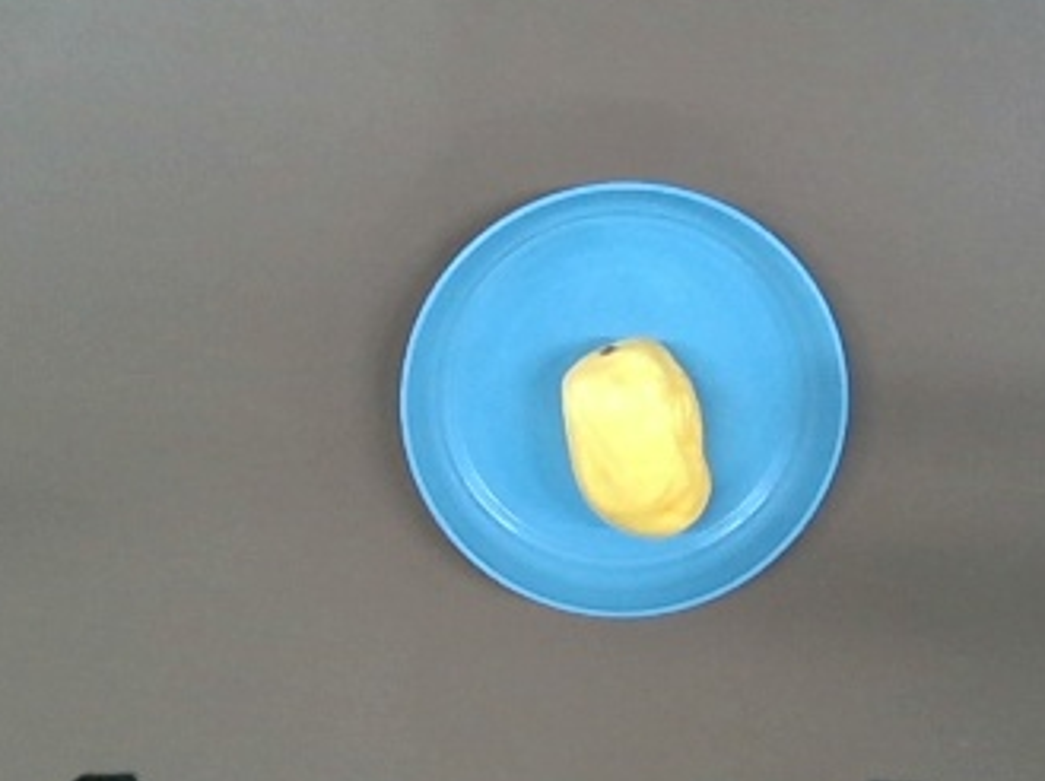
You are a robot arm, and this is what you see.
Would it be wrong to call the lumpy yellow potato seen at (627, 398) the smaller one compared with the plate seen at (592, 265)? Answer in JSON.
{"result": "no"}

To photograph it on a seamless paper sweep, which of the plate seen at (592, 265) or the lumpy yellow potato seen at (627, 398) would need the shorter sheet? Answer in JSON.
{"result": "the lumpy yellow potato"}

